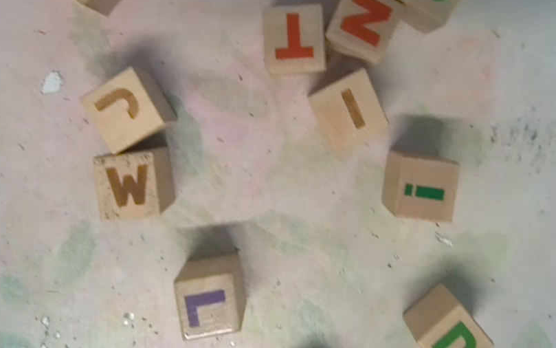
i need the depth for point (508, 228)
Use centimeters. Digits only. 26
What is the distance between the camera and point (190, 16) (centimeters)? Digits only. 25
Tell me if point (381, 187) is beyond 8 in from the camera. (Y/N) Y
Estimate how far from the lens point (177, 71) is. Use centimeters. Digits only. 25
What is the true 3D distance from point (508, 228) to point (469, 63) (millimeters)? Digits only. 91
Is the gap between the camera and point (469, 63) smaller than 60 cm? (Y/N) Y
